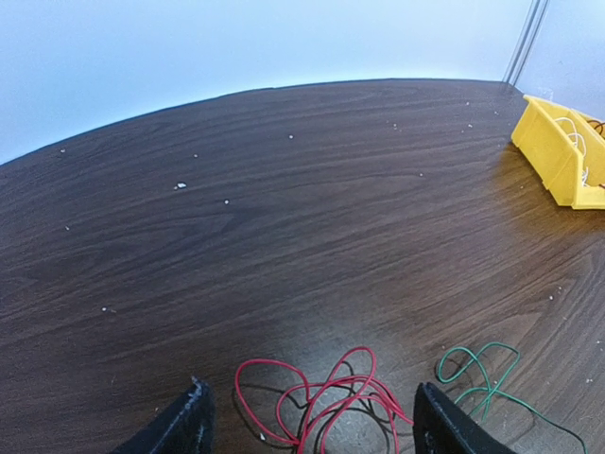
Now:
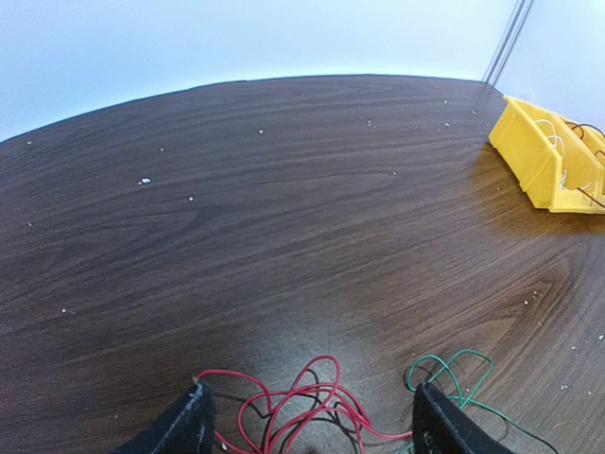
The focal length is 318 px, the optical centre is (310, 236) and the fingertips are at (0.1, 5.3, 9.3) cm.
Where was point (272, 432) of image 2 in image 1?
[308, 421]
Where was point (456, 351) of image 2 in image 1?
[484, 343]
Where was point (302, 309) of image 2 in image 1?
[337, 305]
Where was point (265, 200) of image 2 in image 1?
[298, 202]
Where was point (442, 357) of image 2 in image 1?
[472, 350]
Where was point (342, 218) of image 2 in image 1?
[373, 218]
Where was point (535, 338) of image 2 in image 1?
[560, 332]
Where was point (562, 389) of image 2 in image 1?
[588, 382]
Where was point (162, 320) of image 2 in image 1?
[202, 316]
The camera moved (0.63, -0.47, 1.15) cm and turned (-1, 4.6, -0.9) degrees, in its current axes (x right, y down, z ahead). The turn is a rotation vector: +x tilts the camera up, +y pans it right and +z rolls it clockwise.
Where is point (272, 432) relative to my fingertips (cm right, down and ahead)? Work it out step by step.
Same point in image 1: (308, 421)
Lens distortion: too large to triangulate
Depth by eye ≈ 16.7 cm
Right of the camera ≈ -2.3 cm
Down from the camera ≈ 11.9 cm
From the fingertips = (right, down, depth) - fingertips = (-2.3, 11.9, 16.7) - (0.1, 5.3, 9.3) = (-2.4, 6.6, 7.4) cm
Between the fingers? no
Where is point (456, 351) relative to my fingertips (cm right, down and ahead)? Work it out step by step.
Same point in image 1: (484, 343)
Lens distortion: too large to triangulate
Depth by eye ≈ 21.5 cm
Right of the camera ≈ 11.1 cm
Down from the camera ≈ 8.8 cm
From the fingertips = (right, down, depth) - fingertips = (11.1, 8.8, 21.5) - (0.1, 5.3, 9.3) = (11.0, 3.5, 12.2) cm
Between the fingers? no
